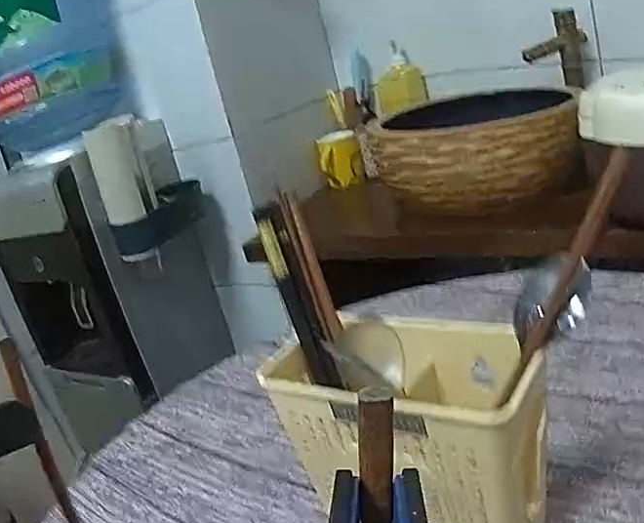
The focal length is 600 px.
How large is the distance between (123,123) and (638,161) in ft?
2.510

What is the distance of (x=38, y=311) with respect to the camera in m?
1.150

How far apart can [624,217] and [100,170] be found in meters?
0.798

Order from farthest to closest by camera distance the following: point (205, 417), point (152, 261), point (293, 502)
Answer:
point (152, 261) → point (205, 417) → point (293, 502)

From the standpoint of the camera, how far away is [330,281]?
1065 mm

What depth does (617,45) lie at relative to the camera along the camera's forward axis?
3.353 feet

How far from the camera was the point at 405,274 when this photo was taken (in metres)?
1.182

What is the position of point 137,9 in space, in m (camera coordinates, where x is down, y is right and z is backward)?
(-0.487, -0.356, -1.041)

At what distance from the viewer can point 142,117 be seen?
1.147m

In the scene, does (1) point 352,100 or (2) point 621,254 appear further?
(1) point 352,100

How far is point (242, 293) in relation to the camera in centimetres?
122.3

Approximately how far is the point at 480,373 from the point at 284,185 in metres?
0.917

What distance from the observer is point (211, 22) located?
1.012m

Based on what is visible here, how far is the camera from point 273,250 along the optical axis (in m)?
0.343

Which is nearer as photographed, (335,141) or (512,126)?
(512,126)

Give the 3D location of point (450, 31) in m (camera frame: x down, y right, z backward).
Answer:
(-0.490, 0.259, -1.183)

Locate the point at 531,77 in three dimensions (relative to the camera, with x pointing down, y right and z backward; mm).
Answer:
(-387, 418, -1142)

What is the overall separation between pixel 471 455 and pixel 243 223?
92.7 cm

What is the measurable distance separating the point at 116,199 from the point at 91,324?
0.269 m

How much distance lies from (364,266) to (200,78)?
468 millimetres

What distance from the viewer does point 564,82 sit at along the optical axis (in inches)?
43.70

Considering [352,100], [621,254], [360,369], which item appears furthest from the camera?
[352,100]
